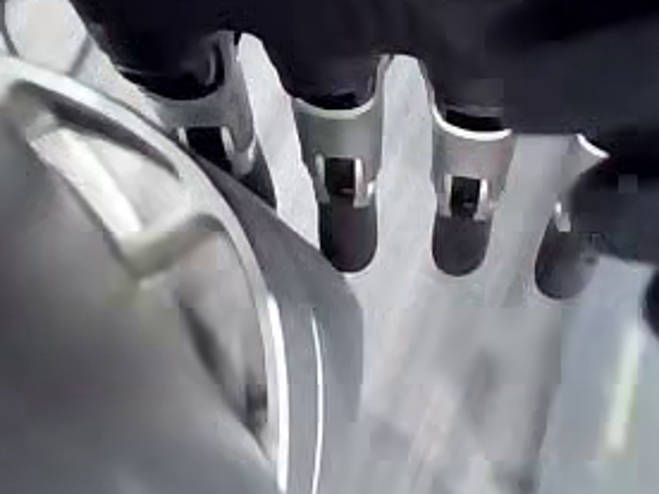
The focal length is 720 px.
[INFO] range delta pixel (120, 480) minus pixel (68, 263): -5.0 cm
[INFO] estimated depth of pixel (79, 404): 8.5 cm
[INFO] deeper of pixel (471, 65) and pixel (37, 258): pixel (37, 258)
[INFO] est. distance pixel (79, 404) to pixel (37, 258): 4.8 cm
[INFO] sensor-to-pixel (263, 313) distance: 15.3 cm
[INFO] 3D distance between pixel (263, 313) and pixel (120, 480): 7.1 cm
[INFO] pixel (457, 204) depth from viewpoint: 16.4 cm
